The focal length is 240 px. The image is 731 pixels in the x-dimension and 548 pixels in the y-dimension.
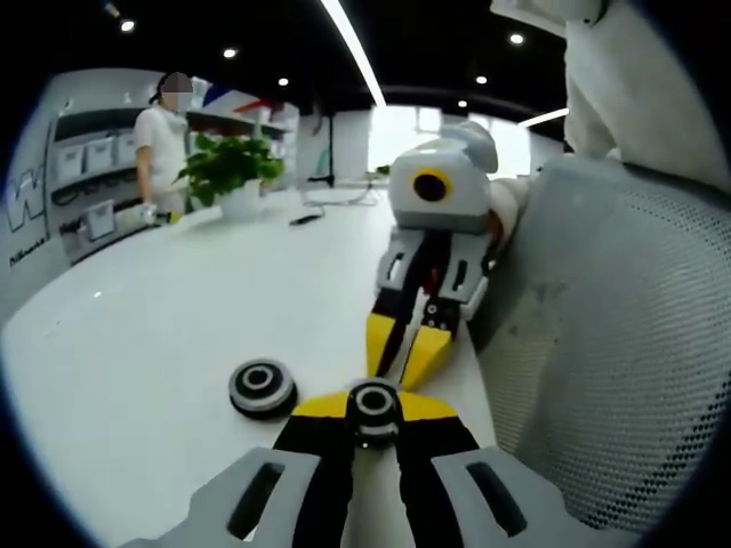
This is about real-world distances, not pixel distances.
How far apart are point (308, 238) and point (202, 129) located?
3118 millimetres

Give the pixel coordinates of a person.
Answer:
[167, 126]

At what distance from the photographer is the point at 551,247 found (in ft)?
0.533

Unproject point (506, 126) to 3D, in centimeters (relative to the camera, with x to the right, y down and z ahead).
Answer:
(301.3, -343.7, 399.0)

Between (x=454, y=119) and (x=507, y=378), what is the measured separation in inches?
222.95

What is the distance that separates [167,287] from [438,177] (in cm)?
37.0

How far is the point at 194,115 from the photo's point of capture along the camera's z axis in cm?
164.5

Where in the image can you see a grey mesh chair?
(604,343)

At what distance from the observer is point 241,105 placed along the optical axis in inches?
106.68

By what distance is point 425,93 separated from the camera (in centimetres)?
351.9

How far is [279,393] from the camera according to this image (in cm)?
12.1

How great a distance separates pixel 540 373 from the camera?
0.131m

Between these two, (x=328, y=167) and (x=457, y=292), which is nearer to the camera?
(x=457, y=292)

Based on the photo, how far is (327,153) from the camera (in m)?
1.864

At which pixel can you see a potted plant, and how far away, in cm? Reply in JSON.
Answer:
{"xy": [230, 171], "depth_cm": 57.2}

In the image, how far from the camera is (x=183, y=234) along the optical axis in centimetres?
55.6

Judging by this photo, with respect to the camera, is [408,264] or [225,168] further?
[225,168]

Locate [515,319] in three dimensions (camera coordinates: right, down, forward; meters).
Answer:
(0.126, 0.034, 0.183)

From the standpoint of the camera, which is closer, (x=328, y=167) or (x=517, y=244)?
(x=517, y=244)

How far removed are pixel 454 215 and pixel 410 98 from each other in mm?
5592
